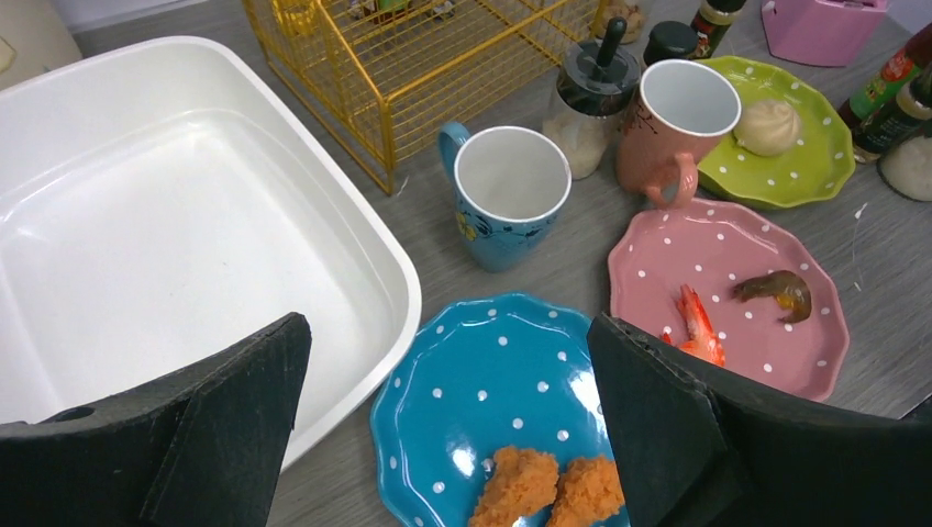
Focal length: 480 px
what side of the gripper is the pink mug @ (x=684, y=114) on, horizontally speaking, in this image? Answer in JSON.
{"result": "right"}

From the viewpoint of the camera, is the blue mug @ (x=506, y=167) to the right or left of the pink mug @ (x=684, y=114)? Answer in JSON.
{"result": "left"}

